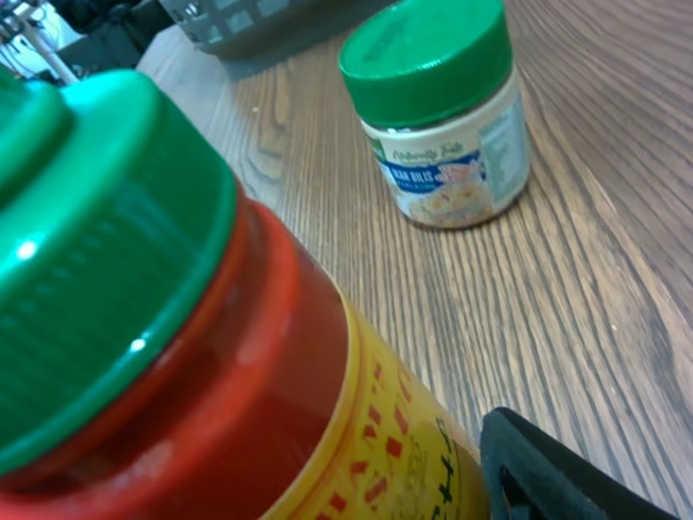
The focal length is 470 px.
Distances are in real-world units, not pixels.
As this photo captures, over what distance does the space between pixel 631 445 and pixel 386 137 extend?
0.135 meters

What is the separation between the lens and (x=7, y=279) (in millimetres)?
41

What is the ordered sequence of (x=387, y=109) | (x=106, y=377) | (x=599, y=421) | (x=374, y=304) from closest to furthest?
(x=106, y=377) < (x=599, y=421) < (x=387, y=109) < (x=374, y=304)

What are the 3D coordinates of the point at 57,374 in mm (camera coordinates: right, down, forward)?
(-29, 11, 45)

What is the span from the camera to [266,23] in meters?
0.416

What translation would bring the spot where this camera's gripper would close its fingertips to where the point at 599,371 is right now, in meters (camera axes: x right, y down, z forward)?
(0.089, 0.003, 0.064)

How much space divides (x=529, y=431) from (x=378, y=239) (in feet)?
0.531

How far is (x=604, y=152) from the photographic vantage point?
221 mm

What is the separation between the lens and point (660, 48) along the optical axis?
0.836ft

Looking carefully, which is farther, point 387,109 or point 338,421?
point 387,109

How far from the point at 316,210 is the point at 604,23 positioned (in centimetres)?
20.8

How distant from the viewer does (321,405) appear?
0.205ft

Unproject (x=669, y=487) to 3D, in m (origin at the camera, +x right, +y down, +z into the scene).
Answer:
(0.089, 0.063, 0.133)

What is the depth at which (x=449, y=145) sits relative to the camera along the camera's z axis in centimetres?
18.4

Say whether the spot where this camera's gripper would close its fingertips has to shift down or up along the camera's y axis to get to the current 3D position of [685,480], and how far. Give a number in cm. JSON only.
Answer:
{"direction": "down", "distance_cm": 2.6}

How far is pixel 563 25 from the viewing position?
0.304m

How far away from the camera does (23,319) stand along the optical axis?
0.138 feet

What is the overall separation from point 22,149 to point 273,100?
1.213 feet

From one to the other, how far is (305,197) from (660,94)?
19.0cm

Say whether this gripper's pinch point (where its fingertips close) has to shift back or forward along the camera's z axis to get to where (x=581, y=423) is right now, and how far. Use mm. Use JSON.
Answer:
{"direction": "forward", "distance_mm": 56}

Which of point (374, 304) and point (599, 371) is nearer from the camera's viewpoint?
point (599, 371)

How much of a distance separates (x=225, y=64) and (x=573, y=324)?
16.01 inches

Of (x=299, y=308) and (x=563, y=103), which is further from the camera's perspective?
(x=563, y=103)

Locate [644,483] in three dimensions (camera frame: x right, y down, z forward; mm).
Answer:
(84, 63, 136)

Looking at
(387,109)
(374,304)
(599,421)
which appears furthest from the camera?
(374,304)

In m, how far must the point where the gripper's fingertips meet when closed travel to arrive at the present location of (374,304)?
0.119

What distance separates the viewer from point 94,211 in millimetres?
44
